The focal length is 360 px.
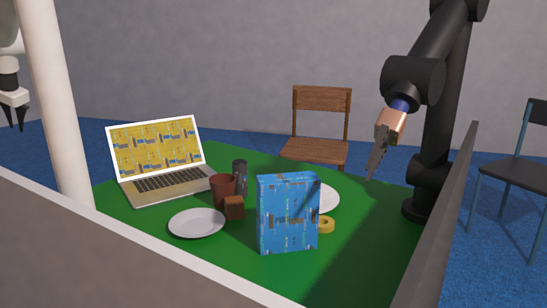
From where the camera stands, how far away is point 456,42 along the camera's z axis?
3.055 ft

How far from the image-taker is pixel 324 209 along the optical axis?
117.5 cm

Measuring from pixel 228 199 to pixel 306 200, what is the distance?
310 millimetres

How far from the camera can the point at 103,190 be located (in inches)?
52.10

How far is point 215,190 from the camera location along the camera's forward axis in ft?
3.833

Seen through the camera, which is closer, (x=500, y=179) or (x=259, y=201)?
(x=259, y=201)

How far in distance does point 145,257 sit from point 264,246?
1.770 ft

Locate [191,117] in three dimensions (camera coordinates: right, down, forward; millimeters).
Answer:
(-349, -158, 1549)

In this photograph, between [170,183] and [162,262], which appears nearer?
[162,262]

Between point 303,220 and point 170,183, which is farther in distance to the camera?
point 170,183

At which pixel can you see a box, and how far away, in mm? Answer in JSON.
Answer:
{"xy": [287, 211], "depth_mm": 943}

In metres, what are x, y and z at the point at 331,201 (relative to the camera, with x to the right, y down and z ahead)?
(0.198, 0.163, 1.229)

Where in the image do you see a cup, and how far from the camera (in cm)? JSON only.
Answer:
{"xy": [221, 189], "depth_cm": 116.2}

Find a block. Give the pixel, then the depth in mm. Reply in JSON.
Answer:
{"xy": [234, 208], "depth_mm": 1127}

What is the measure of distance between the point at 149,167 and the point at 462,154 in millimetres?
1095

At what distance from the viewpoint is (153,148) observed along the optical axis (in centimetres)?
144.5

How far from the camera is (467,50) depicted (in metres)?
0.949

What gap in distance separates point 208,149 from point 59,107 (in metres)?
1.094

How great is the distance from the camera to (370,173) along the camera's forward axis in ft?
2.619

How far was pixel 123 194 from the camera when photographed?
1.298 m

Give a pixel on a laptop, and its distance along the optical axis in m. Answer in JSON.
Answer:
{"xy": [159, 161], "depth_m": 1.447}
